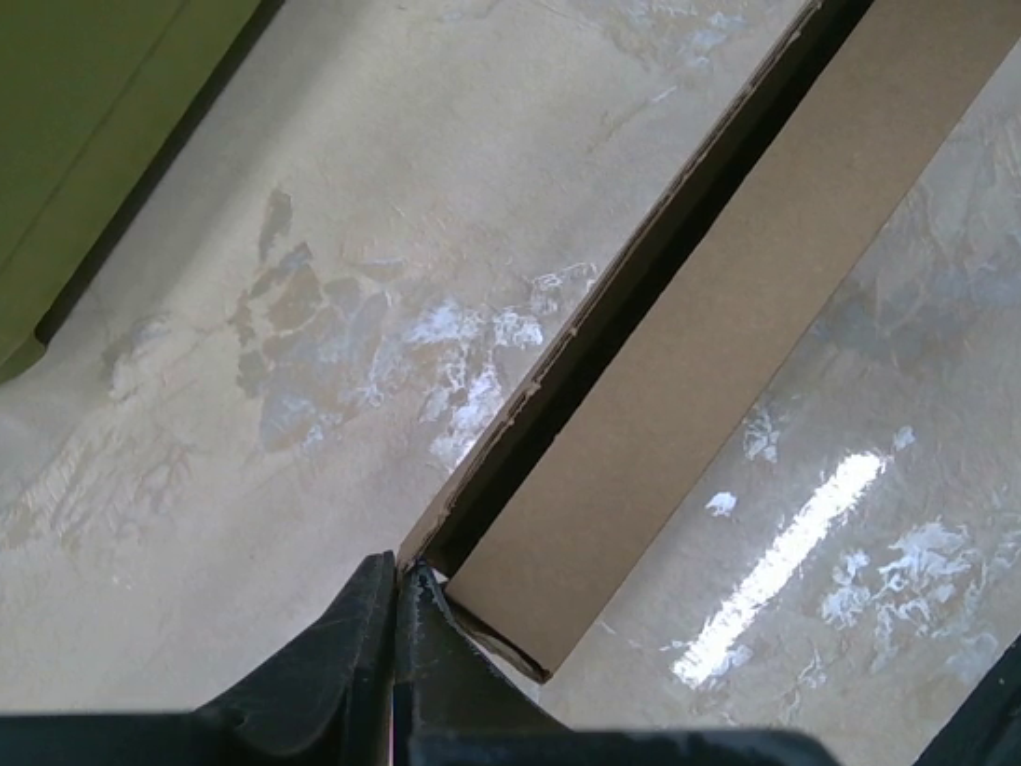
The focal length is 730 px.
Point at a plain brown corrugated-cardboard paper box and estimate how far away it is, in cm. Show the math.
Pixel: (871, 122)
Opposite edges: (683, 266), (791, 346)
Size in pixels = √((791 − 683)² + (346 − 266)²) = 134 px
Real size ≈ 2.8 cm
Depth = focal length × real size / size in pixels = 730 × 2.8 / 134 = 15.3 cm
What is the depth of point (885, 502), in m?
0.27
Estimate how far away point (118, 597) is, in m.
0.31
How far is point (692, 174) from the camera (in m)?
0.16
